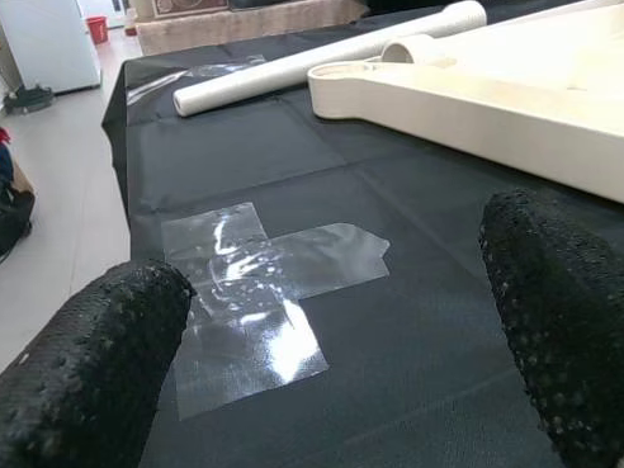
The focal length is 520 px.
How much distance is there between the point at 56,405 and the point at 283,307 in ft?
0.561

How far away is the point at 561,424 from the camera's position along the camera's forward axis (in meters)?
0.075

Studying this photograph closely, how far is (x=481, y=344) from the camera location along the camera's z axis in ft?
0.653

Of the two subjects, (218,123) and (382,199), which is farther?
(218,123)

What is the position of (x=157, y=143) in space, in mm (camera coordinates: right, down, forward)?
(-134, -78, 439)

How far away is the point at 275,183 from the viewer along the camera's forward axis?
344 mm

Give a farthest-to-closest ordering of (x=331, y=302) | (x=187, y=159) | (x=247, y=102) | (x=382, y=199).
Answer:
(x=247, y=102) > (x=187, y=159) > (x=382, y=199) > (x=331, y=302)

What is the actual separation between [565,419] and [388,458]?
99 millimetres

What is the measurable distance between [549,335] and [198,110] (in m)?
0.468

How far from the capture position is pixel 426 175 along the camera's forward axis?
1.085 feet

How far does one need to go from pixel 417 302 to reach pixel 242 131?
271 mm

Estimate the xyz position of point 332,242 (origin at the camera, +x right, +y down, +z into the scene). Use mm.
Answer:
(11, 4, 272)

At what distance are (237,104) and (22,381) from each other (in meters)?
0.473

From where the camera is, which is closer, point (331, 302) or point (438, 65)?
point (331, 302)

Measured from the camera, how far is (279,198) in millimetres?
325

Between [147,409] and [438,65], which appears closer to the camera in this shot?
[147,409]

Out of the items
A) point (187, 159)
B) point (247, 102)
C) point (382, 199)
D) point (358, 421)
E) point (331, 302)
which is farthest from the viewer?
point (247, 102)

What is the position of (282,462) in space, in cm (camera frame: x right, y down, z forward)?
(-1.0, 7.3, 16.4)

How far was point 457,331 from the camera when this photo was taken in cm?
20.6

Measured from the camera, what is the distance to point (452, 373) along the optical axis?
18.8 cm

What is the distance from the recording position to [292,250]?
269 mm

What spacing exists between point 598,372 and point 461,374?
5.00 inches

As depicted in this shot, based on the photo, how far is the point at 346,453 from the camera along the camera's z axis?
16.4 cm
